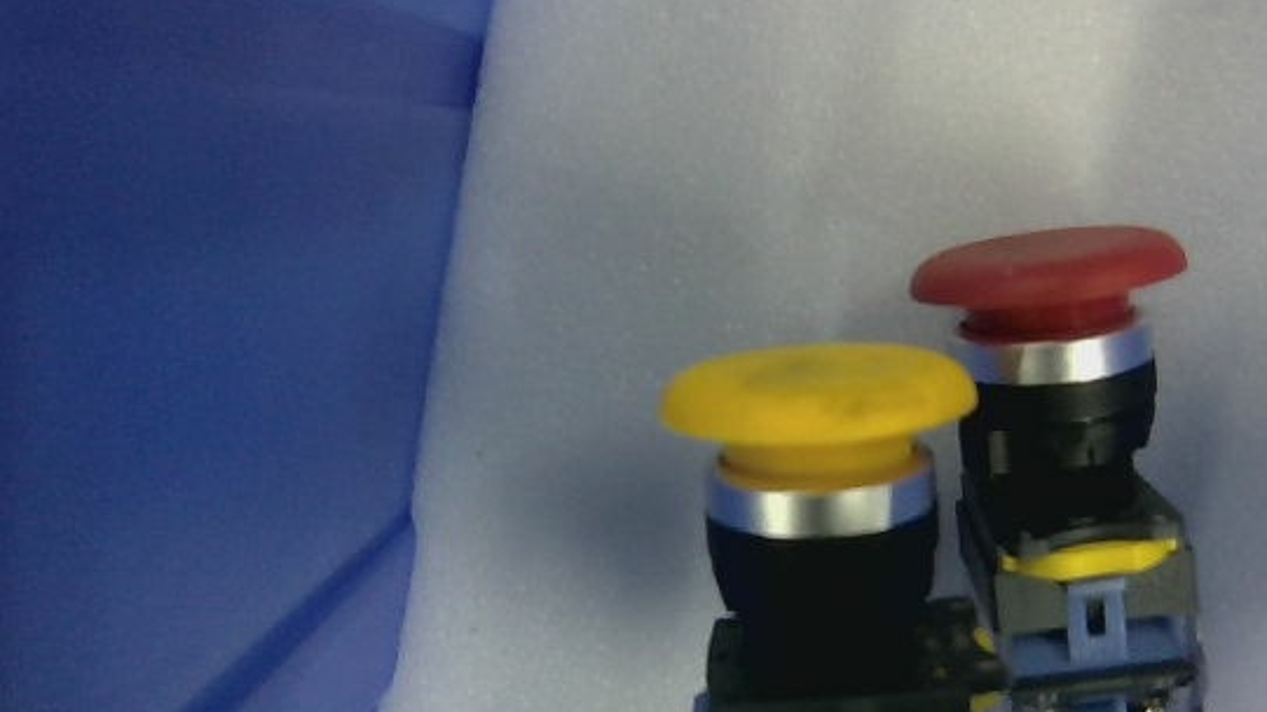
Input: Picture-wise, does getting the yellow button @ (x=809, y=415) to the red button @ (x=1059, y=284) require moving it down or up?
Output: up
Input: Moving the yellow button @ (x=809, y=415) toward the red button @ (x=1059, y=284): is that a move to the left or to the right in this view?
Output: right
